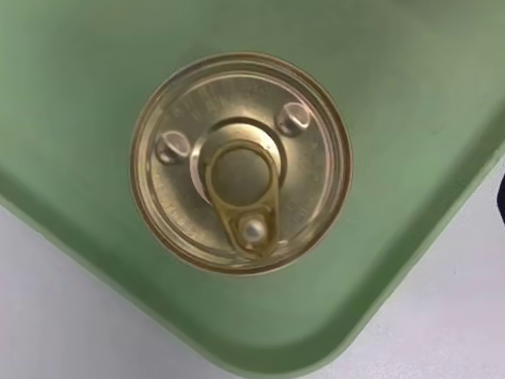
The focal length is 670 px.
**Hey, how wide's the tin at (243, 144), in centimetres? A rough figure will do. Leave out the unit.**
6

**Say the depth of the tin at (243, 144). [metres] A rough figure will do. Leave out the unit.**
0.20

